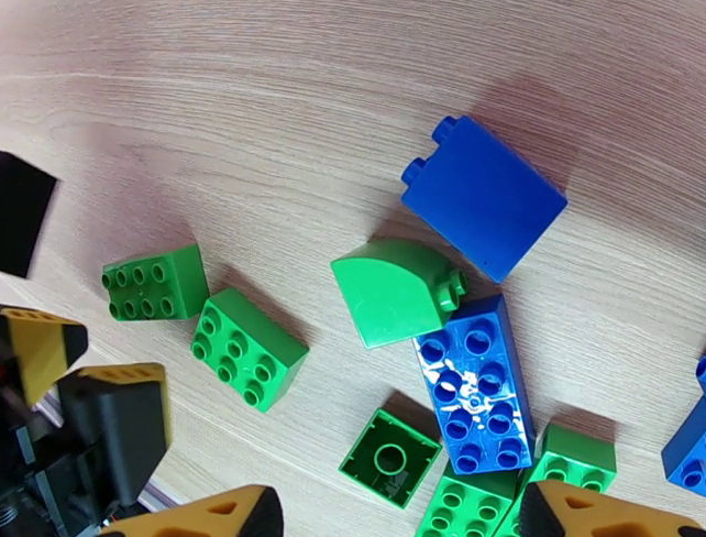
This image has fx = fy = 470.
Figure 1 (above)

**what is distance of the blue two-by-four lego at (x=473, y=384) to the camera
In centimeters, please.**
15.3cm

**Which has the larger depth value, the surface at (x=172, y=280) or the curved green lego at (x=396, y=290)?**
The surface at (x=172, y=280)

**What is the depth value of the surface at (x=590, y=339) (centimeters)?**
15.0cm

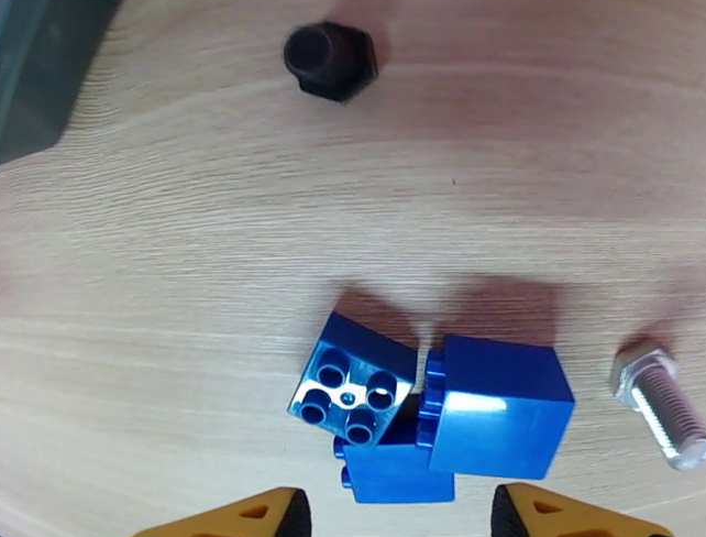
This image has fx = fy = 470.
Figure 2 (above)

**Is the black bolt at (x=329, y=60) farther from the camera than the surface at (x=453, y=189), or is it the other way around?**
The surface at (x=453, y=189)

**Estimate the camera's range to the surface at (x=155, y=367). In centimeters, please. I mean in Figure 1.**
20.5cm

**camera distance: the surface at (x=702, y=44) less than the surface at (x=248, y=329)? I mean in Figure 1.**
Yes

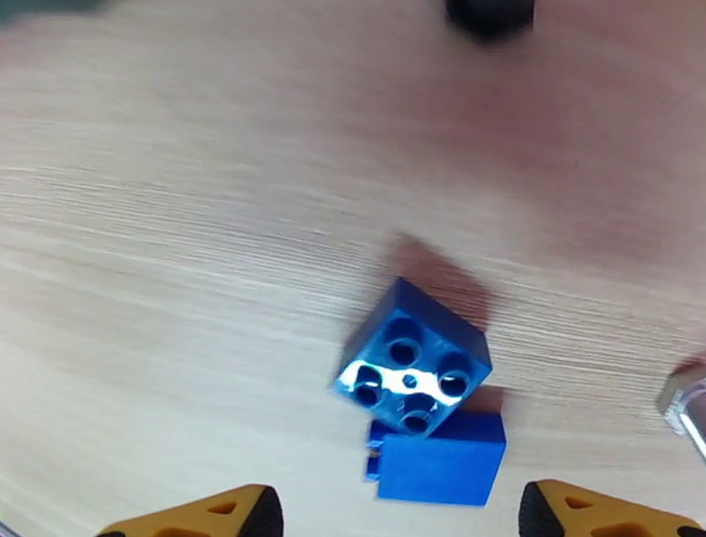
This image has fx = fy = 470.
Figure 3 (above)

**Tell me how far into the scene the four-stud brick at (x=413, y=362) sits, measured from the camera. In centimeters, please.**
11.4cm

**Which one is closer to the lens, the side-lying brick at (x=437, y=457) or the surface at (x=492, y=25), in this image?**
The surface at (x=492, y=25)

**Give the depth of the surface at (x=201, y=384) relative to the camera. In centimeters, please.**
15.4cm

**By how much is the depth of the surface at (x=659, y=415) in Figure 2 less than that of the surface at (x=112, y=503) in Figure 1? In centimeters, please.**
4.8cm

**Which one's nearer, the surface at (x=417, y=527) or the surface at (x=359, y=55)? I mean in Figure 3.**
The surface at (x=359, y=55)

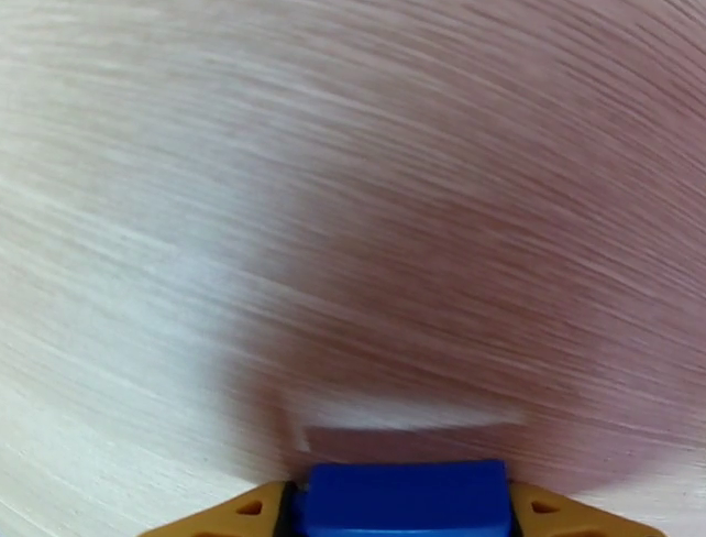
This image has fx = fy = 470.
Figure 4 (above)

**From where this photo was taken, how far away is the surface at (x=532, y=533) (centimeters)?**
6.4cm

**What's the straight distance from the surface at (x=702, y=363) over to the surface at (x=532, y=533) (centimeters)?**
4.4cm

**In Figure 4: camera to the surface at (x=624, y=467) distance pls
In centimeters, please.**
8.0cm

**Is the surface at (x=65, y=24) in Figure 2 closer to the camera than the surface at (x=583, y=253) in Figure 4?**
No

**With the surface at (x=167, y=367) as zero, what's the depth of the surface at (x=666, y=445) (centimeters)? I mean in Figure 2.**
-7.0cm

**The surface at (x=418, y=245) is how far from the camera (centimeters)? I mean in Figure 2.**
14.0cm

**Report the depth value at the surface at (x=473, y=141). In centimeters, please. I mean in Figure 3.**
11.3cm

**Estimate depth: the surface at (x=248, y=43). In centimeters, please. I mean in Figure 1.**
17.8cm

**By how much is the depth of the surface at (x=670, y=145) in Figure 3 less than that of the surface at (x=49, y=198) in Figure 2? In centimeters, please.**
5.5cm

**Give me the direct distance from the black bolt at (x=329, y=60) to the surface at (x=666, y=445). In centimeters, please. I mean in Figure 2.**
13.7cm

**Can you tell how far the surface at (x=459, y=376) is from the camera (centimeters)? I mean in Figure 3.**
11.6cm

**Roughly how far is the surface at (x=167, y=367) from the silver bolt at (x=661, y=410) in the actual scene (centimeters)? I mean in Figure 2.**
18.0cm

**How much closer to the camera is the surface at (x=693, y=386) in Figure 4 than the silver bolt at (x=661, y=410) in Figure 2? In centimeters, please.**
4.5cm

